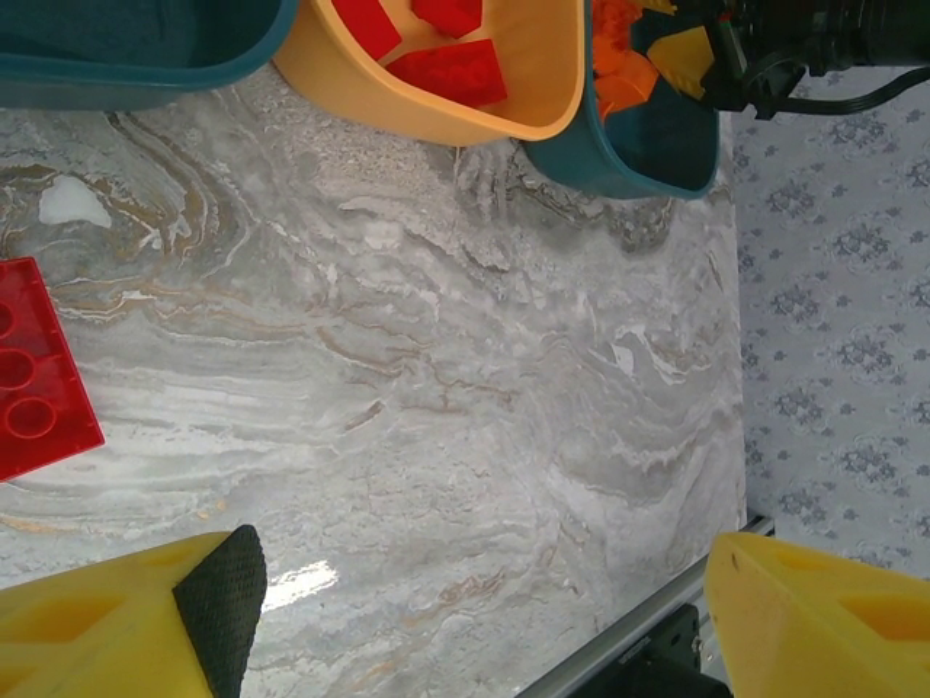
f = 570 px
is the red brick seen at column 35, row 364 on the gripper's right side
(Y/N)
N.

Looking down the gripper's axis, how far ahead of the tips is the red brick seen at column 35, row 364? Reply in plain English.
To be level with the red brick seen at column 35, row 364, the gripper must still advance 8.7 centimetres.

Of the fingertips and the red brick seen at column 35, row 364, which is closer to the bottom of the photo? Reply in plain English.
The fingertips are closer to the bottom edge than the red brick seen at column 35, row 364.

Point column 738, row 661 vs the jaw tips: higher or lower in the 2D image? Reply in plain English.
Point column 738, row 661 is lower in the 2D image.

